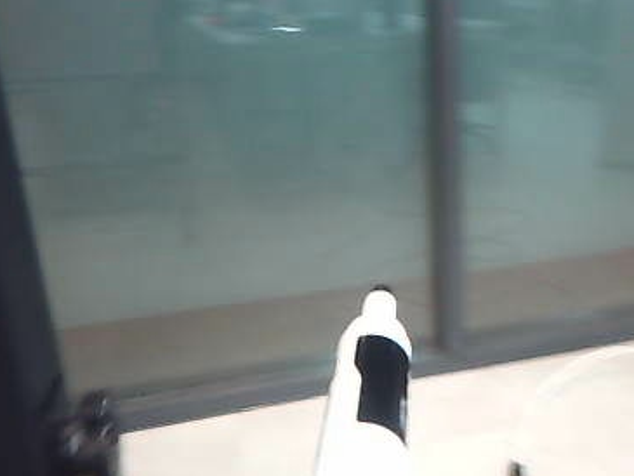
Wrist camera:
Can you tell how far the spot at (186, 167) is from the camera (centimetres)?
173.2
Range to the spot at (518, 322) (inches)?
78.4
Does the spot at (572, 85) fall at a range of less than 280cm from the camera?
Yes
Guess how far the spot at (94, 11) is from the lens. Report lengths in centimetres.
160.4
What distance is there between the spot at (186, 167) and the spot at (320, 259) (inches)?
14.4
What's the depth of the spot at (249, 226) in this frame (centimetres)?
179.7
